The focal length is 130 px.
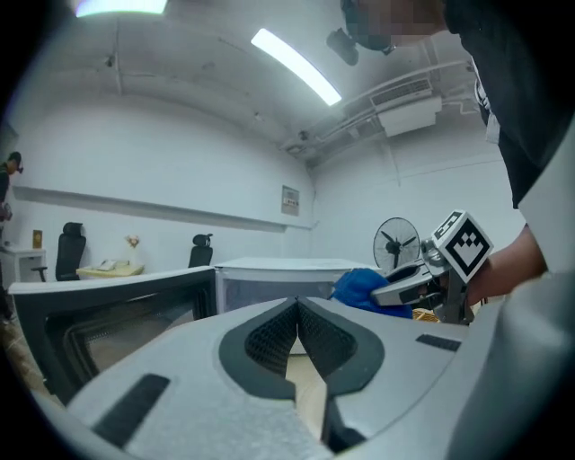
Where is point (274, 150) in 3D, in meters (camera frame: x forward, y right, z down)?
(2.443, -0.348, -1.586)

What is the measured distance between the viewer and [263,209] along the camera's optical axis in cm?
225.5

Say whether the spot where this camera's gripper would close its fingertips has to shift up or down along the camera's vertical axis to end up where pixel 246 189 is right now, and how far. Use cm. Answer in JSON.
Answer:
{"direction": "up", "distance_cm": 71.6}

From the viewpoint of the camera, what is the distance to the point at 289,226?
2675 millimetres

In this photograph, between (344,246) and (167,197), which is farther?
(344,246)

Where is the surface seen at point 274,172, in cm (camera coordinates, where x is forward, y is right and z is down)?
(242.2, -33.1, -110.3)

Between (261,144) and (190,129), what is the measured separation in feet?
4.045

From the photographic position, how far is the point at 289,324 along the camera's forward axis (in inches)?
3.55

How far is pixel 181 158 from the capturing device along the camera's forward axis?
139.2 centimetres

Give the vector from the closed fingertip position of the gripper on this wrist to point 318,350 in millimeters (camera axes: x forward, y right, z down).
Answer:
(-37, 10, 28)

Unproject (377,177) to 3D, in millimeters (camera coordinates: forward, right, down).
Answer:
(2074, 1507, -938)

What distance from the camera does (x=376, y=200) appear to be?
2076 millimetres

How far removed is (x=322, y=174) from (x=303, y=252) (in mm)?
1839

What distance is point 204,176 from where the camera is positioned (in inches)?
63.48

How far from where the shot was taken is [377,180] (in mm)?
2075

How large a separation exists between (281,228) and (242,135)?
1837 mm

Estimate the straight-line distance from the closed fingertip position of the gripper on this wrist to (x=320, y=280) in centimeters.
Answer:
22.1

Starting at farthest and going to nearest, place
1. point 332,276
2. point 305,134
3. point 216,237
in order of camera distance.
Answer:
point 305,134 → point 216,237 → point 332,276

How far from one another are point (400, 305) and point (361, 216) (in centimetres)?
239.0

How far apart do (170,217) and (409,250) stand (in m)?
3.207

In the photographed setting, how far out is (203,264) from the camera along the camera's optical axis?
135.6 centimetres

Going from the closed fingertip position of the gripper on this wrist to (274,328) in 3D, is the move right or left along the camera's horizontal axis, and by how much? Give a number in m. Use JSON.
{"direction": "left", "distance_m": 0.019}

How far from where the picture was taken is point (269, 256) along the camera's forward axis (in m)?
2.369

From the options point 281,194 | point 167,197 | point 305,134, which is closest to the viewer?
point 167,197

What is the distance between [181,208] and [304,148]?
2.486 meters

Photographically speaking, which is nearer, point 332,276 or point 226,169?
point 332,276

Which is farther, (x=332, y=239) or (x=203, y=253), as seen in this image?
(x=332, y=239)
